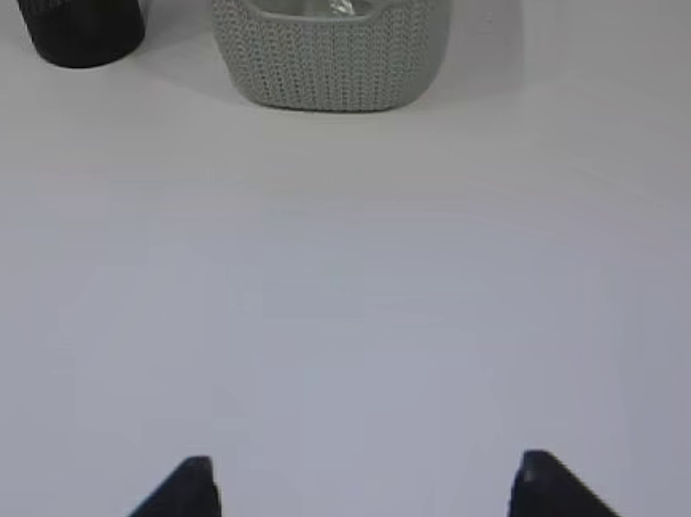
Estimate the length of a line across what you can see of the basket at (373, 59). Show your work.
Real span ≈ 14.6 cm
Edge pixels: (215, 35), (446, 35)
Span in pixels = 446 − 215 = 231 px
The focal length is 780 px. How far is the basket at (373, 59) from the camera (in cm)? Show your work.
Depth = focal length × real span ÷ span in pixels = 780 × 14.6 ÷ 231 = 49.3 cm
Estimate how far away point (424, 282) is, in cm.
43.1
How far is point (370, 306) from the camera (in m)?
0.421
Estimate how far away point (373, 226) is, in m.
0.457
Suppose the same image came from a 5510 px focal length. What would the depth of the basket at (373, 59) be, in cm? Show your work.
Depth = focal length × real span ÷ span in pixels = 5510 × 14.6 ÷ 231 = 348.3 cm
